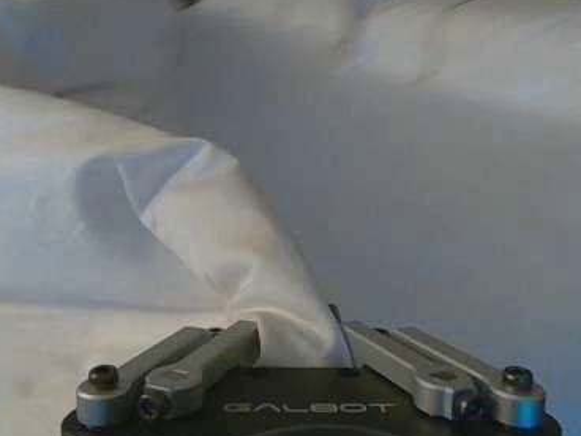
the point at column 423, row 65 distance from lens = 40.8 in.
camera depth of the point at column 483, row 41 = 36.6 in.
straight-line distance the point at column 422, row 26 to the point at column 479, row 30 = 4.6 in.
